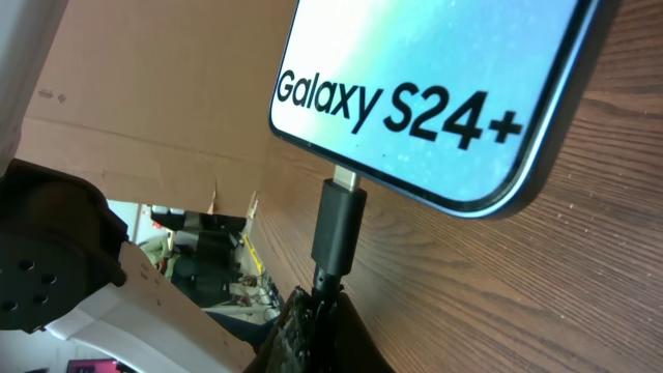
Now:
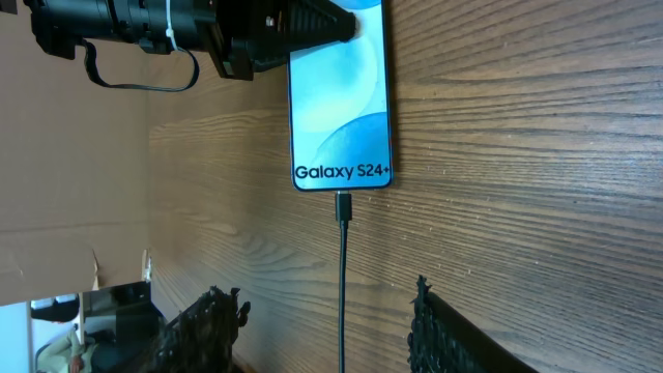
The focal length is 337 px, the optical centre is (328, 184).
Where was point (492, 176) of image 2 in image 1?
out of view
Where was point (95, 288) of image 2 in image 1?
[210, 212]
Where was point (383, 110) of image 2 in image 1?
moved
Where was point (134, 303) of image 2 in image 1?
[215, 230]
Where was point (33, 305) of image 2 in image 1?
[154, 208]
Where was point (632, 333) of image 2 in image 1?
out of view
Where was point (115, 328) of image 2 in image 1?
[196, 246]
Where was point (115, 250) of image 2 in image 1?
[232, 183]
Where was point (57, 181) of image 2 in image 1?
[203, 110]
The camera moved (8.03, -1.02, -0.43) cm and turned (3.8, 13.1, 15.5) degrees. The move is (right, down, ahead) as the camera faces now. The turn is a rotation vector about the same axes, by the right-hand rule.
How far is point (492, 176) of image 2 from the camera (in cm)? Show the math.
Same point in image 1: out of view, so can't triangulate
Depth by eye ≈ 21.3 cm
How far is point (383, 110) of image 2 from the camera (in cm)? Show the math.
Same point in image 1: it moved, so can't triangulate
Depth by eye ≈ 24.8 cm
